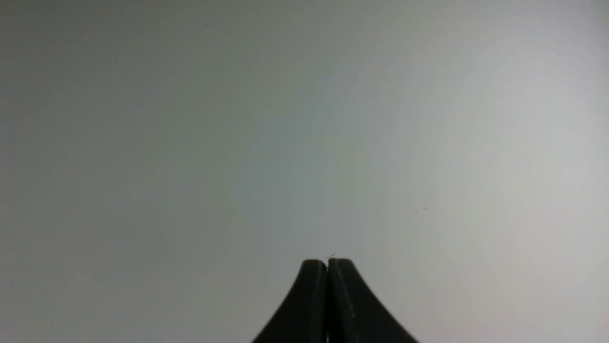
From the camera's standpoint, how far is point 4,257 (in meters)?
0.356

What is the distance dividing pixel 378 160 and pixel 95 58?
0.275 m

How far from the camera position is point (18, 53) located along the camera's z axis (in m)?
0.390

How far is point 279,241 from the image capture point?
380 millimetres

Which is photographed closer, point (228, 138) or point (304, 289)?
point (304, 289)

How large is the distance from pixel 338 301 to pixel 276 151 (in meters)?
0.310

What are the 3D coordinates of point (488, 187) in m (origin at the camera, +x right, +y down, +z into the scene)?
(0.166, 0.008, 0.410)

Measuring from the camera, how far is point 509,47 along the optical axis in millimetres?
438

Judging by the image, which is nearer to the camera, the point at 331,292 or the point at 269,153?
the point at 331,292

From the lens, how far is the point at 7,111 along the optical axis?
0.379 metres

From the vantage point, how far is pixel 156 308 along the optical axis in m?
0.359

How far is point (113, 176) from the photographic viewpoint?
0.376m

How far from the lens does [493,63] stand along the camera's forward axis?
43.4 cm

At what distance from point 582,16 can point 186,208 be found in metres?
0.445

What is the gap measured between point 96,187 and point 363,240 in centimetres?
23.6

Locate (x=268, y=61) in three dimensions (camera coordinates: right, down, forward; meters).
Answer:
(-0.043, -0.112, 0.410)

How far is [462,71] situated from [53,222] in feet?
1.304

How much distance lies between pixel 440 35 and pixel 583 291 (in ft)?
0.912

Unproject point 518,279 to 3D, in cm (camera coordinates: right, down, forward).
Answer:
(18.8, 9.2, 39.7)

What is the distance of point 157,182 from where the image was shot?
14.91 inches

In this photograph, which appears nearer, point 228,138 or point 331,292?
point 331,292
